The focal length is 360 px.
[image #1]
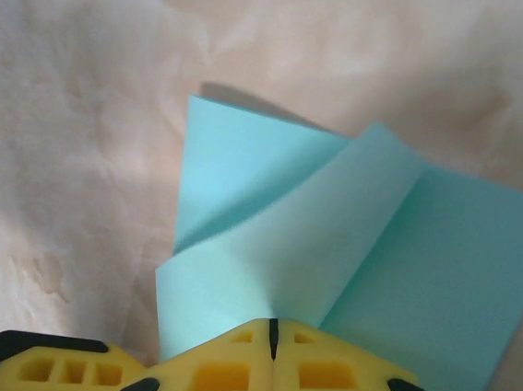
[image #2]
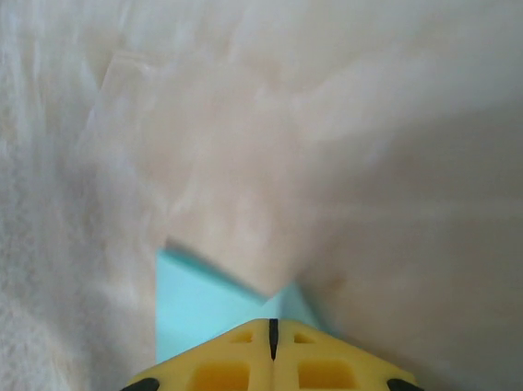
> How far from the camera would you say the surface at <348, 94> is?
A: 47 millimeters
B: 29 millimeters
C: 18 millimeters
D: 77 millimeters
D
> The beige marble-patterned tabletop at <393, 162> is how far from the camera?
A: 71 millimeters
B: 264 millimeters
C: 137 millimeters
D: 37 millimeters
A
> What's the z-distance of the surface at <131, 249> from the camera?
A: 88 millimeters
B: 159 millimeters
B
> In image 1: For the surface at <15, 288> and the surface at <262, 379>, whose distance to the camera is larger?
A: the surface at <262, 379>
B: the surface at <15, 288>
B
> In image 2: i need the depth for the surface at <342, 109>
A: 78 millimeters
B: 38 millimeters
A
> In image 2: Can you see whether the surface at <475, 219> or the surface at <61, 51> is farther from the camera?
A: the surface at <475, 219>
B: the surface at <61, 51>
B
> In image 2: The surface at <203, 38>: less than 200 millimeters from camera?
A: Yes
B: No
A
